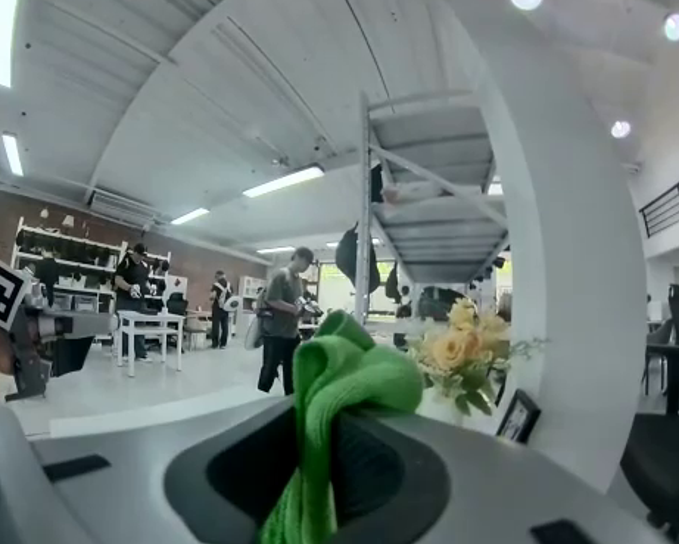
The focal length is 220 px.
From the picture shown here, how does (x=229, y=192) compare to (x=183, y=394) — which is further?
(x=229, y=192)

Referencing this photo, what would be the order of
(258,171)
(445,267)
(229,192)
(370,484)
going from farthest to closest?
(229,192) > (258,171) > (445,267) > (370,484)

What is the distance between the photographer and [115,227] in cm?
309.7

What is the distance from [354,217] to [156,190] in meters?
3.686

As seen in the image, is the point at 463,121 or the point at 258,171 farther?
the point at 258,171

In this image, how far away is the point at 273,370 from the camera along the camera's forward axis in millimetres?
1978

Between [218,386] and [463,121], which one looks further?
[218,386]

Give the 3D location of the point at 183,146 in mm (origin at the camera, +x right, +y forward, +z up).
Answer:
(-1920, 2219, 1621)

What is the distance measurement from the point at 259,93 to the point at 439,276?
7.706 ft

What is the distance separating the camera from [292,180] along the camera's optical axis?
2.482 metres

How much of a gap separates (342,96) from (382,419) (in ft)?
7.848

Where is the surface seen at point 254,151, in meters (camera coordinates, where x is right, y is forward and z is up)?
(-1.033, 2.471, 1.522)

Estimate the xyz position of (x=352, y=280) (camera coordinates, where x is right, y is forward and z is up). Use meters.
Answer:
(0.049, 0.804, -0.032)

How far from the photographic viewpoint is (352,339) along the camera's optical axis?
0.109 meters

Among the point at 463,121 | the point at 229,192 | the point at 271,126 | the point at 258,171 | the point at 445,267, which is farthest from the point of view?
the point at 229,192

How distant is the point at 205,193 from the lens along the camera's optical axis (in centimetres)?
334.2

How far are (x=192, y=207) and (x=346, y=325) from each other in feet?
15.732

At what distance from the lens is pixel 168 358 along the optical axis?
2857 millimetres

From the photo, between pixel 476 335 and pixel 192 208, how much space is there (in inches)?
192.24

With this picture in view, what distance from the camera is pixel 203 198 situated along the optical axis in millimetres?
3460

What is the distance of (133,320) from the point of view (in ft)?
6.558

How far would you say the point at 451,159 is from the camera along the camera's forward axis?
1084 millimetres

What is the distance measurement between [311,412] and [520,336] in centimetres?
54.7
